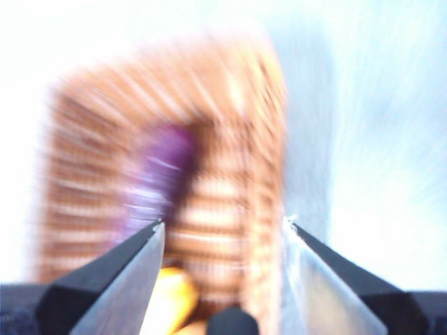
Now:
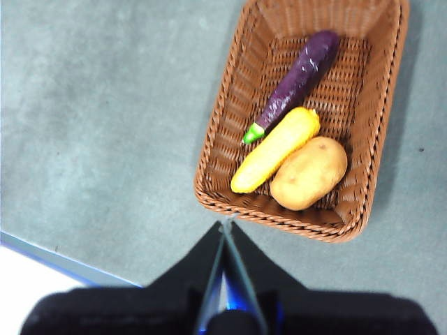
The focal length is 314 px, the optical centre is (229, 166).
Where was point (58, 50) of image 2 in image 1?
out of view
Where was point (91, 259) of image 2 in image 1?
out of view
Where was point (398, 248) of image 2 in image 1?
out of view
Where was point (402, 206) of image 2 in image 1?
out of view
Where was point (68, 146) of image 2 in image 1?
out of view
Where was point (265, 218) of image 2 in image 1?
out of view
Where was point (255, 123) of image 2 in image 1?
hidden
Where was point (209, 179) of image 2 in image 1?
out of view
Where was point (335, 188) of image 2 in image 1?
out of view
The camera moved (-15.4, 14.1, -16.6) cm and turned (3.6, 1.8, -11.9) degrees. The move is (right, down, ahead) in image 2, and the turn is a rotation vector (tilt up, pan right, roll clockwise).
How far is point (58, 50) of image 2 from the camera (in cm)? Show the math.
In image 1: out of view, so can't triangulate
Depth by eye ≈ 59.0 cm
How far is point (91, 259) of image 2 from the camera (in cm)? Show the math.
In image 1: out of view, so can't triangulate
Depth by eye ≈ 46.6 cm
